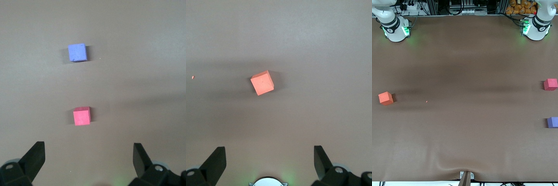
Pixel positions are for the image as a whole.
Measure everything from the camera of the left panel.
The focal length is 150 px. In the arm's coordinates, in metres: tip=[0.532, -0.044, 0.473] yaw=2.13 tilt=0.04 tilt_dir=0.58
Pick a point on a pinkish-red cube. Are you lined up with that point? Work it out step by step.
Pinkish-red cube: pixel (82, 116)
Where the gripper would land: (96, 95)
Gap right in the picture ≈ -0.057 m
Gap up in the picture ≈ -0.074 m
Picture right, in the arm's axes = (cos(yaw), sin(yaw)) = (cos(2.13), sin(2.13)) = (-0.531, 0.848)
Picture up, in the arm's axes = (-sin(yaw), cos(yaw)) = (-0.848, -0.531)
Move = gap right × picture right + gap up × picture up = -0.057 × (-0.531, 0.848) + (-0.074) × (-0.848, -0.531) = (0.093, -0.009) m
Target = tip + move = (0.532, -0.044) + (0.093, -0.009) = (0.625, -0.053) m
Length of the move = √(0.093² + (-0.009)²) = 0.093 m
Lined up (within 0.02 m)? 0.093 ≥ 0.02, so no
